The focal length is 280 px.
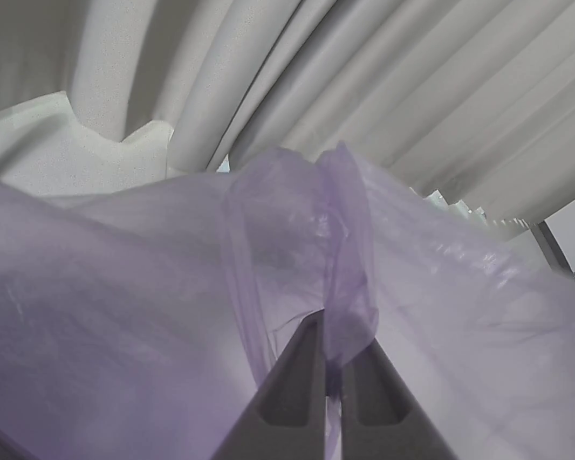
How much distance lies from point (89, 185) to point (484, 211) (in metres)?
1.42

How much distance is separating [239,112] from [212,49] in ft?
0.30

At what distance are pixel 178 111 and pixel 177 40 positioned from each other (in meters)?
0.12

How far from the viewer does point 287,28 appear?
0.25m

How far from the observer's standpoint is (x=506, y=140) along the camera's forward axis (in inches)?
22.42

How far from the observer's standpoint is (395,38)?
0.35m

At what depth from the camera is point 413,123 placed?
54.0 cm

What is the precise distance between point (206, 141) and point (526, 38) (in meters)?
0.61

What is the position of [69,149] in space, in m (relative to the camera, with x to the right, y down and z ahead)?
(-0.332, -0.104, 0.357)

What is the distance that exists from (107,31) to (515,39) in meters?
0.66

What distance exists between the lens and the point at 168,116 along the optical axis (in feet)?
1.36

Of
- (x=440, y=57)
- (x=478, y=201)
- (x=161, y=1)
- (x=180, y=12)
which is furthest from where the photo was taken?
(x=478, y=201)

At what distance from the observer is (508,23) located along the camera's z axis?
322 millimetres

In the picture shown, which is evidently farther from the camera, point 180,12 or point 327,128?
point 327,128

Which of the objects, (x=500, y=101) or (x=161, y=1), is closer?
(x=161, y=1)

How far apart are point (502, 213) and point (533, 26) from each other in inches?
47.07

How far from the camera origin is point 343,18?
0.25m

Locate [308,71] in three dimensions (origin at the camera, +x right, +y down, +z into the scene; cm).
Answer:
(2.2, -19.6, 31.2)

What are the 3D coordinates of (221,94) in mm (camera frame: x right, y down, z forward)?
(-83, -160, 311)

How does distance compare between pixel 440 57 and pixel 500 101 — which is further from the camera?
pixel 500 101

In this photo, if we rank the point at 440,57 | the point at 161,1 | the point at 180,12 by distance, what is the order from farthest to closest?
the point at 440,57 → the point at 180,12 → the point at 161,1

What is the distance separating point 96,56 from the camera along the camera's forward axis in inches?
10.45

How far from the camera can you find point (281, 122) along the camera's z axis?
0.39 meters
